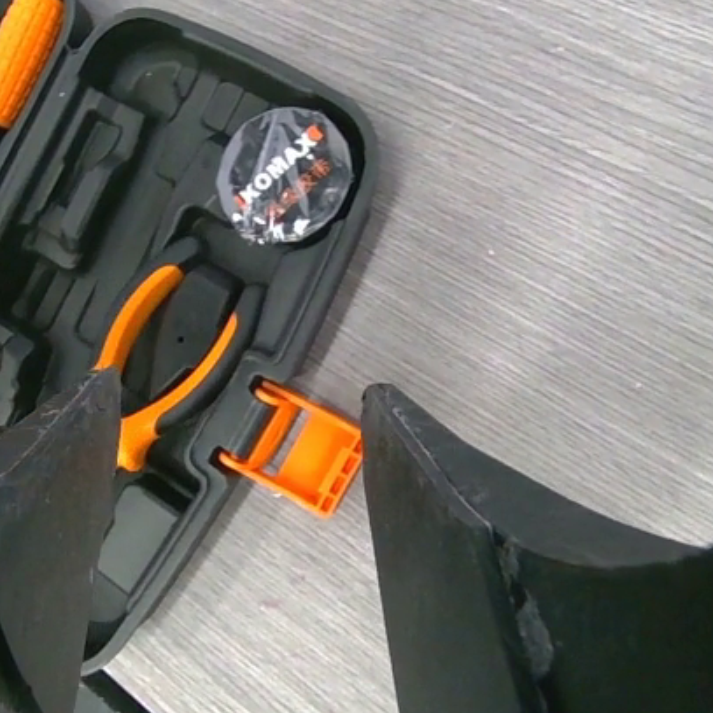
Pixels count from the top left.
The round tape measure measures 5.5 cm across.
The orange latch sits 29.5 cm from the camera.
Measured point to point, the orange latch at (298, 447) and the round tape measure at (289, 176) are 10.5 cm apart.
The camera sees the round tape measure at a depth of 28.7 cm.
